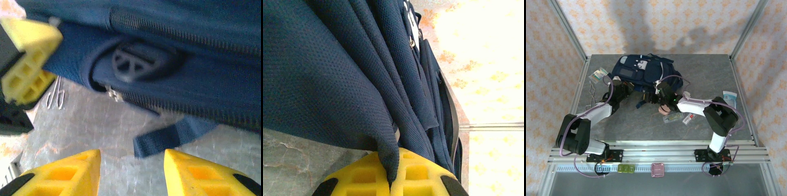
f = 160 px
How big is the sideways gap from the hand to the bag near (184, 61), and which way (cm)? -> right: 3.1 centimetres
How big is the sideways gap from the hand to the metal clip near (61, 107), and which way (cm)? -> left: 17.2 centimetres
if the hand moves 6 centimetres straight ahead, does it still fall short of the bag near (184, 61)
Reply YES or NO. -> NO
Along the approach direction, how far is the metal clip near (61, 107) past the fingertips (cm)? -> 26.4 centimetres
